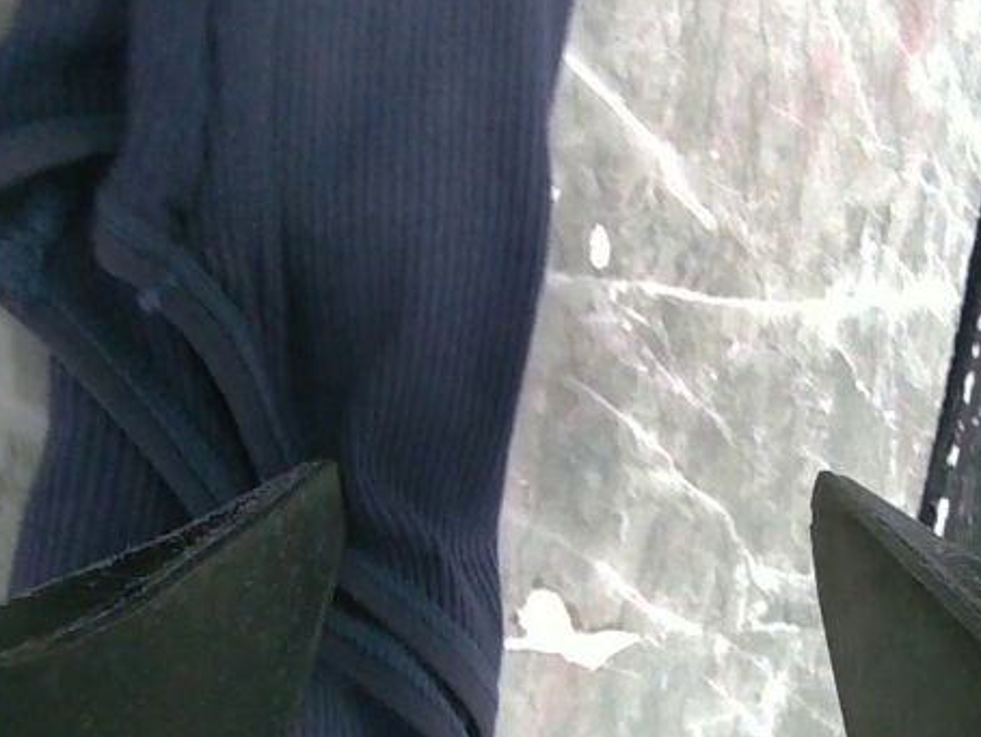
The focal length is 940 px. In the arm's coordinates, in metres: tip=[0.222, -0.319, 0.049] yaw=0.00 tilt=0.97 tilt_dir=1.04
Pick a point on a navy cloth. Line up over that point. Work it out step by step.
Navy cloth: at (256, 176)
Going straight down, the gripper lands at: (506, 469)
Error right in the image ~ -0.043 m
Error up in the image ~ 0.048 m
Image right, in the arm's axes = (cos(yaw), sin(yaw)) = (cos(0.00), sin(0.00)) = (1.000, 0.000)
Image up, in the arm's axes = (-sin(yaw), cos(yaw)) = (0.000, 1.000)
Move = error right * image right + error up * image up = -0.043 * (1.000, 0.000) + 0.048 * (0.000, 1.000) = (-0.043, 0.048) m
Goal = tip + move = (0.222, -0.319) + (-0.043, 0.048) = (0.179, -0.271) m
Distance to move = sqrt((-0.043)**2 + 0.048**2) = 0.064 m
Lined up to begin with (within 0.02 m)? 0.064 >= 0.02, so no
